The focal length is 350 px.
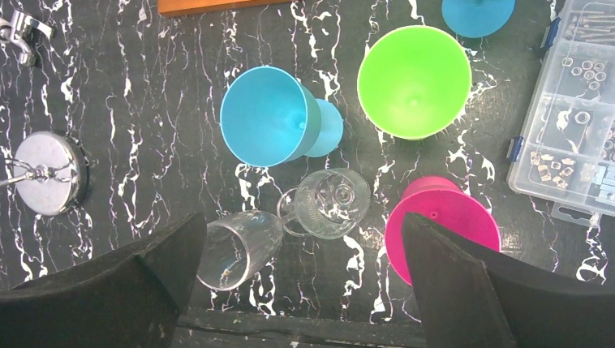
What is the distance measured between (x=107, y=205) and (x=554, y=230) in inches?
24.71

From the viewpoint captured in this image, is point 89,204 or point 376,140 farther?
point 89,204

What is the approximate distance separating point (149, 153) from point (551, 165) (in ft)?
1.723

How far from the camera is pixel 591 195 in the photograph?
0.355 metres

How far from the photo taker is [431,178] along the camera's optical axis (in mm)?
412

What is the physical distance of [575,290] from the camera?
2.48 inches

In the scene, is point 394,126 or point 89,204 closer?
point 394,126

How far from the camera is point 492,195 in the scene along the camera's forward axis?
40.2 centimetres

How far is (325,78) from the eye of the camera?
45.0 centimetres

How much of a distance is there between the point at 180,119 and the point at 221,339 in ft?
1.096

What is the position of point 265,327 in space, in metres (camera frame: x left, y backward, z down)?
(0.060, -0.503, 0.220)

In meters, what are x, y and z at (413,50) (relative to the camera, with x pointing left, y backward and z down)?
(-0.080, -0.266, -0.094)

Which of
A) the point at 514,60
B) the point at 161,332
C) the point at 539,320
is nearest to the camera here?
the point at 539,320

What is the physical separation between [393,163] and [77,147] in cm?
51.0

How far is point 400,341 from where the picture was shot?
0.445 metres

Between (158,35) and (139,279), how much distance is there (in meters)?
0.520

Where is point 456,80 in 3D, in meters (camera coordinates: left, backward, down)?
(-0.109, -0.257, -0.068)

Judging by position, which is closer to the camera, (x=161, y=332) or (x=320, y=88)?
(x=161, y=332)

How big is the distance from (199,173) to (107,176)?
0.175 metres

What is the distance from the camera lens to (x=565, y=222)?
15.03 inches

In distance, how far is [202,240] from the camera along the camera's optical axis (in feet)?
0.478

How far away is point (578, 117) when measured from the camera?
1.145 ft

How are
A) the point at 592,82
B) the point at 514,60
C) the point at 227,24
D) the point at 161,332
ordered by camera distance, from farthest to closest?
1. the point at 227,24
2. the point at 514,60
3. the point at 592,82
4. the point at 161,332
